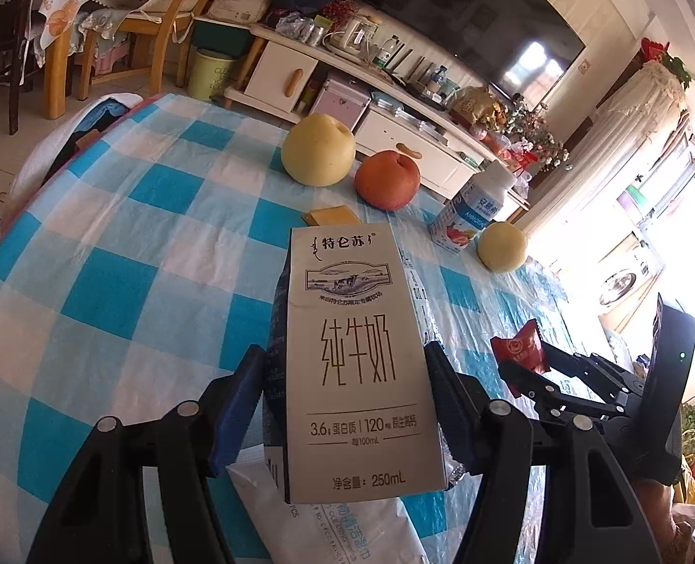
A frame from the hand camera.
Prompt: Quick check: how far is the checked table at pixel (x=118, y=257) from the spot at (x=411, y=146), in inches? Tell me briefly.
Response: The checked table at pixel (x=118, y=257) and the spot at (x=411, y=146) are 55.9 inches apart.

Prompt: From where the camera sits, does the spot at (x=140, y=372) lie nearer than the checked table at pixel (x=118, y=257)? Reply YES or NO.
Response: YES

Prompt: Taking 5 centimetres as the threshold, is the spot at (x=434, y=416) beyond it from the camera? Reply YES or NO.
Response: YES

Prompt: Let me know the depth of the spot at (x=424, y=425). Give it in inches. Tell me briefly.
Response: The estimated depth of the spot at (x=424, y=425) from the camera is 3.6 inches.

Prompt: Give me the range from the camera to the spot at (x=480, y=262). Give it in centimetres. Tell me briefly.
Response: The camera is separated from the spot at (x=480, y=262) by 42.4 centimetres.

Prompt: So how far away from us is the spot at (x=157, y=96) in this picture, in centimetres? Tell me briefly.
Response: The distance from the camera to the spot at (x=157, y=96) is 28.9 centimetres.

